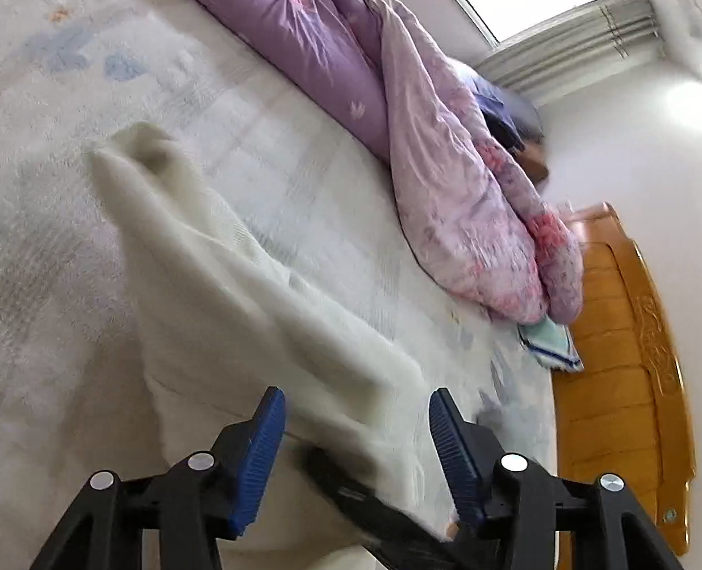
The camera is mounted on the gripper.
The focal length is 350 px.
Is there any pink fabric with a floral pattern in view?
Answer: Yes, there is
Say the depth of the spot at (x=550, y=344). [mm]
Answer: The spot at (x=550, y=344) has a depth from the camera of 1200 millimetres.
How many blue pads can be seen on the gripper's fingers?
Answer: Two
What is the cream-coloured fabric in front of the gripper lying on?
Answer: A bed with a pale patterned sheet
